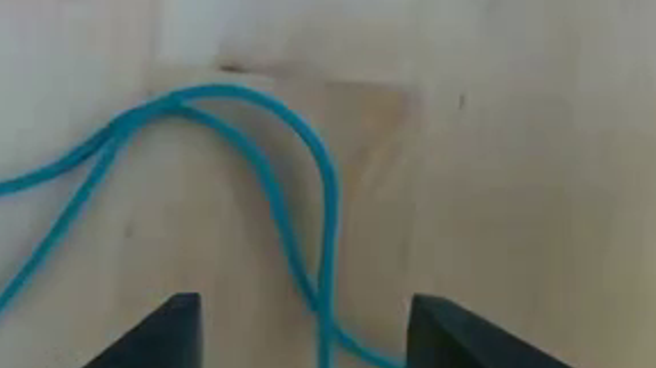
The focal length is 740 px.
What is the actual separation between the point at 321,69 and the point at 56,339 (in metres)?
0.062

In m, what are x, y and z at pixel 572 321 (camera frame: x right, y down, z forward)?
(0.039, 0.022, 0.123)

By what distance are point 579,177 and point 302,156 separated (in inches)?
1.74

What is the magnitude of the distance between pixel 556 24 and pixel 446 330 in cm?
5.8

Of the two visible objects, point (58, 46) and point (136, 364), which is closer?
point (136, 364)

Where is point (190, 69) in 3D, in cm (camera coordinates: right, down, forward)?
(-2.2, -1.9, 12.0)

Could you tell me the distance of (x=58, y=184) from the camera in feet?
0.387

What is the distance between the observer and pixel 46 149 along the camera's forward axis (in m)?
0.118

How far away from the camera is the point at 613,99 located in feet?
0.408

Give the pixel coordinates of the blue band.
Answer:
[88,184]

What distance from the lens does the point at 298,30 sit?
0.398 ft

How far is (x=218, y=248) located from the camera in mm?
120

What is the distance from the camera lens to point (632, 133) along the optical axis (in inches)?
4.90

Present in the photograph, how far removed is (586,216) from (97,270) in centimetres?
7.9

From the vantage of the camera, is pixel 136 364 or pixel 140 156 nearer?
pixel 136 364

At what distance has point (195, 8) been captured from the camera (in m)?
0.120

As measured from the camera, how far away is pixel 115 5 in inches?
4.70
